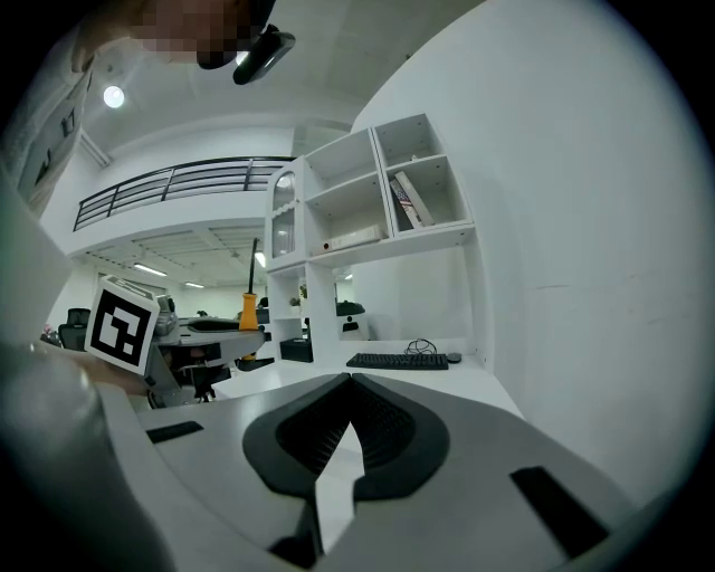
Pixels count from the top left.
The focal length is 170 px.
Taking the black keyboard at (x=401, y=361) as the reference, point (x=355, y=345) is farther away by 22.1 cm.
The depth of point (x=350, y=244) is 63.2 cm.
Point (x=461, y=306) appears at a camera distance of 81.1 cm.
From the viewpoint of this photo, point (x=220, y=265) is 311.3 cm away.
Looking through the camera, point (x=492, y=213) is about 57.6 cm away.
The camera sees point (x=464, y=276) at a depth of 78.7 cm.
Point (x=389, y=264) has a depth from the camera of 129.9 cm.
